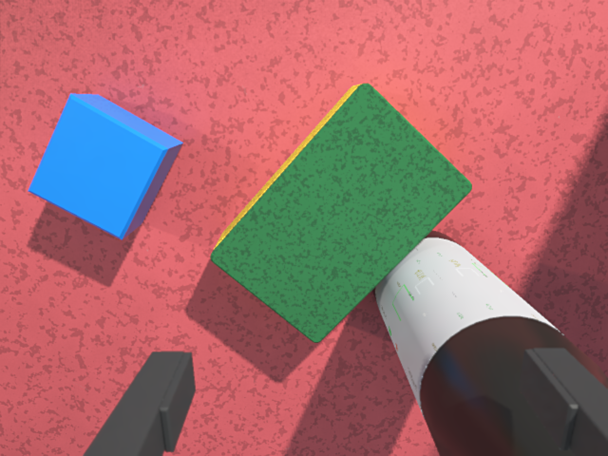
what's the real distance the bottle seen at (468, 351) to the sponge seen at (340, 214) -> 8.2 centimeters
What distance is the bottle seen at (468, 351) from the camera at? -> 13.1 centimeters
distance camera the sponge seen at (340, 214) -> 19.4 centimeters
Need the camera-distance difference: the spot at (383, 334) minus the spot at (333, 128). -> 6.4 centimeters
From the camera's point of view, is the spot at (526, 207) or the block seen at (104, 164) farther away? -> the spot at (526, 207)
what's the real distance the block seen at (104, 164) to the spot at (333, 128) -> 9.7 centimeters
Please tell me the depth of the spot at (386, 12) as seen from the camera. -> 20.5 centimeters
Quick one: the spot at (301, 69) or the spot at (596, 288), which is farther out from the camera? -> the spot at (596, 288)
